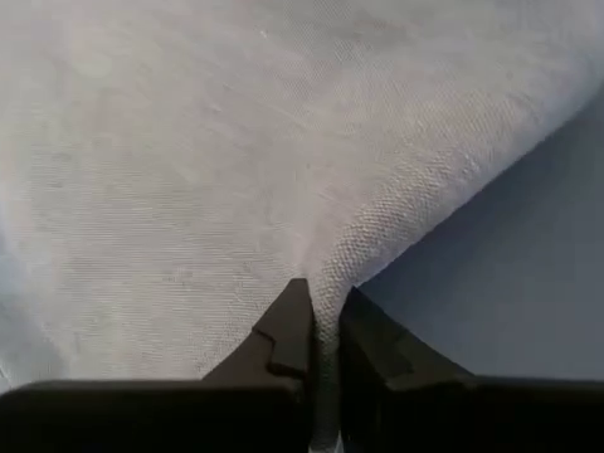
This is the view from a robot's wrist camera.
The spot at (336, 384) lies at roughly 3.3in from the camera.
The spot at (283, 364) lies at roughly 2.4in from the camera.
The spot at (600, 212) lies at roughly 5.1in from the camera.
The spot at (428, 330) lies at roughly 5.4in from the camera.
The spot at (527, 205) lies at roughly 5.4in from the camera.
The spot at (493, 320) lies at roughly 5.2in from the camera.
